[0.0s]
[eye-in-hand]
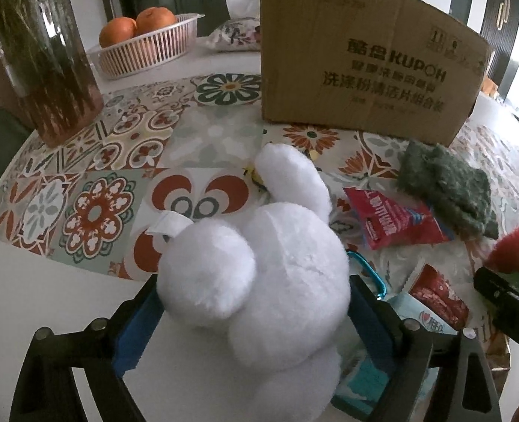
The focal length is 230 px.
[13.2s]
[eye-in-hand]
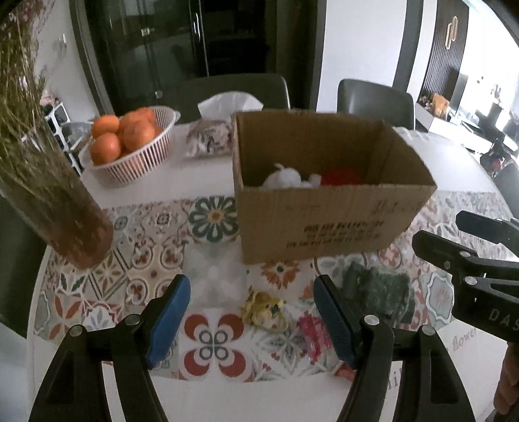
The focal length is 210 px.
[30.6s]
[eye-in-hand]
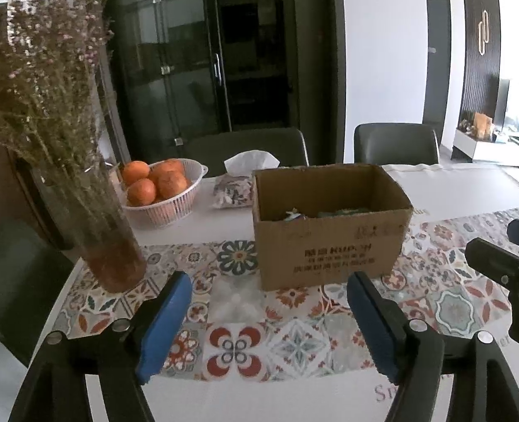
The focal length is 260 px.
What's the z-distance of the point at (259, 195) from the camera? 46.8 cm
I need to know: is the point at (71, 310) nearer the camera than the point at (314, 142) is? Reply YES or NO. YES
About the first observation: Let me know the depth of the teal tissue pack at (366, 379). 7.8 cm
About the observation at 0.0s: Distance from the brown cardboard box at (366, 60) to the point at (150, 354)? 26.0 cm
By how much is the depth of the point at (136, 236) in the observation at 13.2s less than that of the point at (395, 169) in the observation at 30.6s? 39.9 cm
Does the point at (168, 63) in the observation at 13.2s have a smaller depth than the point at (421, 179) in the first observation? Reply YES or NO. NO
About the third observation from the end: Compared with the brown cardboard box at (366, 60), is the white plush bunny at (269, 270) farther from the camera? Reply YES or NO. NO
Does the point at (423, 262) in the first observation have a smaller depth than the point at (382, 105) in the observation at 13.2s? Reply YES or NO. YES
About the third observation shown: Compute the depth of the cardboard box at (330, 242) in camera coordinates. 34.6 cm
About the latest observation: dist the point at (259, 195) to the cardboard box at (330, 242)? 17.3 cm
